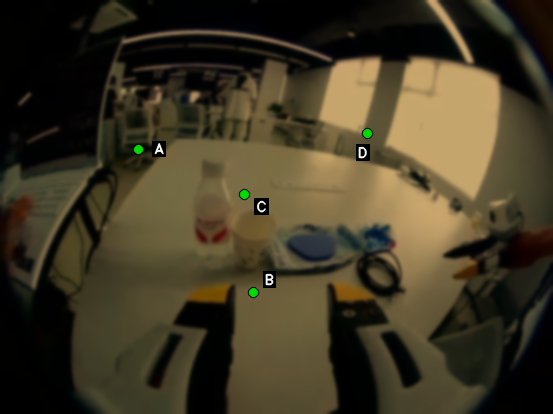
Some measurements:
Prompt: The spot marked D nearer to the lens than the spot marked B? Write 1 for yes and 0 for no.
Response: 0

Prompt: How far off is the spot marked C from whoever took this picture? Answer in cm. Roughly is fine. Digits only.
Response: 50

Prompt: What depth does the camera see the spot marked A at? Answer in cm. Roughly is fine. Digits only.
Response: 210

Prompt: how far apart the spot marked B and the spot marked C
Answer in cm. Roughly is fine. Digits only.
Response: 30

